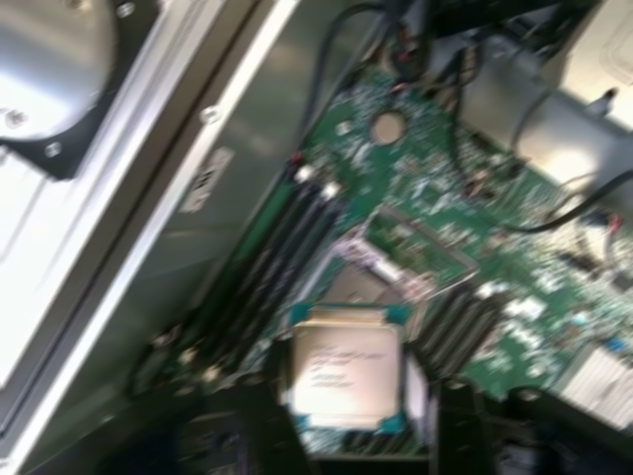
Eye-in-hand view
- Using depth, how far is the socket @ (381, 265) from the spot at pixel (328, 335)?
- around 5.0 inches
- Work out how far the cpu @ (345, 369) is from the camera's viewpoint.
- around 5.4 inches
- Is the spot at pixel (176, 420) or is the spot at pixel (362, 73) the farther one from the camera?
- the spot at pixel (362, 73)
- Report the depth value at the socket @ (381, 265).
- around 10.1 inches
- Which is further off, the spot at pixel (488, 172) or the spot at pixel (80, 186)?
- the spot at pixel (80, 186)
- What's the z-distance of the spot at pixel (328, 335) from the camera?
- around 5.4 inches
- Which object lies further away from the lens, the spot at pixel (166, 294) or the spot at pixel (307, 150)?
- the spot at pixel (307, 150)
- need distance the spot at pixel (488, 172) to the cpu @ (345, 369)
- around 7.1 inches
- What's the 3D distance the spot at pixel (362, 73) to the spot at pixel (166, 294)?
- around 7.3 inches
